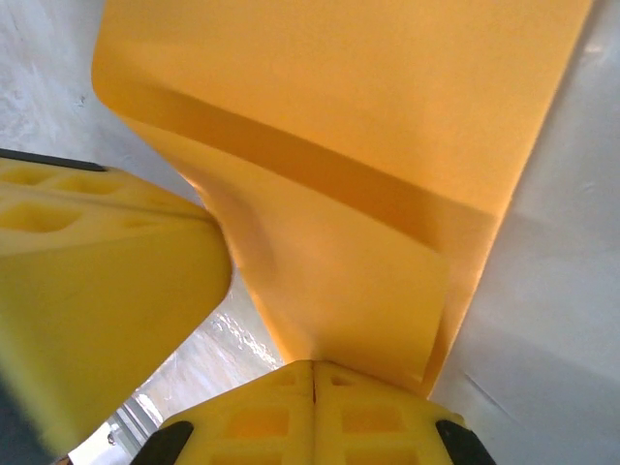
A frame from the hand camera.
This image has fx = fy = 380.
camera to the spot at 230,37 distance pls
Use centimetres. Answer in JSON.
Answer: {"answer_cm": 7.3}
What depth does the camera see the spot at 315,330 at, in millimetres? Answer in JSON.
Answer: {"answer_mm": 87}
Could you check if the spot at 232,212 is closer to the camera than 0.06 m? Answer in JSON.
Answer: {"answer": false}
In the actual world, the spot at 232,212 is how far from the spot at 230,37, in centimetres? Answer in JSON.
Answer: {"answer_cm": 3.8}
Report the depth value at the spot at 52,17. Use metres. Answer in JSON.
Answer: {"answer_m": 0.130}
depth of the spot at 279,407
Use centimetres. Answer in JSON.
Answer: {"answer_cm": 7.0}
